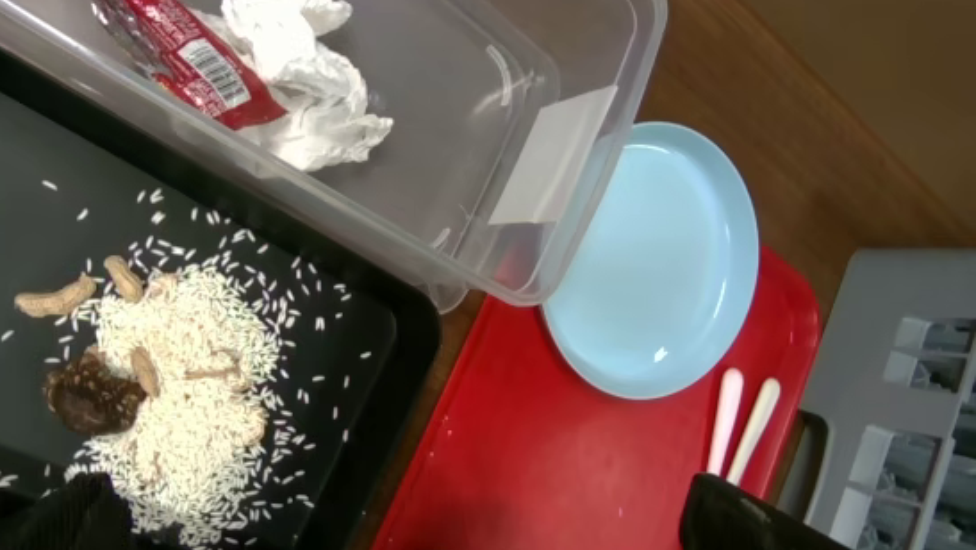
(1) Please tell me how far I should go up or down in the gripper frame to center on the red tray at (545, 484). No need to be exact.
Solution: 8 inches down
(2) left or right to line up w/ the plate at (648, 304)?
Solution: right
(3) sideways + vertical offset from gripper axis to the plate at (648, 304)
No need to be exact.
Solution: 7 inches right and 4 inches down
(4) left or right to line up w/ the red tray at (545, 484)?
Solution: right
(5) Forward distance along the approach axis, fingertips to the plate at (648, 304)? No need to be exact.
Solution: 12 inches
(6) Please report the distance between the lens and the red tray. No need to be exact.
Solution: 15 inches
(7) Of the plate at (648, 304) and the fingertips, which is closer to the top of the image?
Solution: the plate at (648, 304)
